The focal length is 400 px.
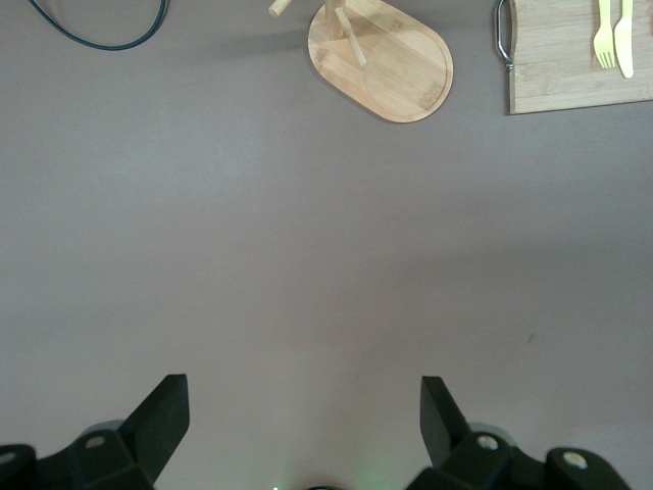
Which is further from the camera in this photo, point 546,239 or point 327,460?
point 327,460

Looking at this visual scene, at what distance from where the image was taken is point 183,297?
642 millimetres

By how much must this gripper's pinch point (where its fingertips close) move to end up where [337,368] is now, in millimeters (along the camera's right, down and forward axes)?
(23, 137, 500)

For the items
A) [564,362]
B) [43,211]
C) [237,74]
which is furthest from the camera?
[564,362]

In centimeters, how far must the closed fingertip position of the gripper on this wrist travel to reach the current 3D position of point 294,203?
47.0

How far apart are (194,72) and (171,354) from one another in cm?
44.9

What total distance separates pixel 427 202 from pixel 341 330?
24.7 centimetres

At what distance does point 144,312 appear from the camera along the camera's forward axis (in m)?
0.648

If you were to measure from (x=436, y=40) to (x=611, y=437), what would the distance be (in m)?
0.723

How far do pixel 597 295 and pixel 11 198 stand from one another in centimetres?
94.6

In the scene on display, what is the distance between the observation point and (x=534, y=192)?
1.992 feet

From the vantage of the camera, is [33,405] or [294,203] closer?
[294,203]

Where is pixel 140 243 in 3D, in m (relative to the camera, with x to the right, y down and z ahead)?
(-0.301, -0.009, 0.626)

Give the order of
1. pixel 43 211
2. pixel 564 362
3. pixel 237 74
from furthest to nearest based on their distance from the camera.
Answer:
pixel 564 362
pixel 43 211
pixel 237 74

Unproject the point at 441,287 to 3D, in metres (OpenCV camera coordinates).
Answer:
(0.179, 0.061, 0.636)

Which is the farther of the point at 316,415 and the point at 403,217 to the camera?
the point at 316,415

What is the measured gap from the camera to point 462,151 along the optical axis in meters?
0.597

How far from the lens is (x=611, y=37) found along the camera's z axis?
54.5 centimetres

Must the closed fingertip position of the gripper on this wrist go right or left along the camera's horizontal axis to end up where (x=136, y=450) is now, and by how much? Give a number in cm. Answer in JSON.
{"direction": "left", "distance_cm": 4.6}

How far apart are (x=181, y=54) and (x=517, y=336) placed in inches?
26.95

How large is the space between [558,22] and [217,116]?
50.2cm

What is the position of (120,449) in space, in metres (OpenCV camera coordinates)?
(-0.056, 0.053, 0.104)

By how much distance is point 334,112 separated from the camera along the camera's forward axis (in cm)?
58.7

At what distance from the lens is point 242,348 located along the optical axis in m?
0.659

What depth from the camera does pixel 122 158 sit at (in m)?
0.602

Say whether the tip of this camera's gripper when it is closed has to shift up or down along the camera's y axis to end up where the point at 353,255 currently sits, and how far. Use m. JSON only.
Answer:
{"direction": "up", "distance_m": 0.052}

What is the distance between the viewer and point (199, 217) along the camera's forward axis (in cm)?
61.8
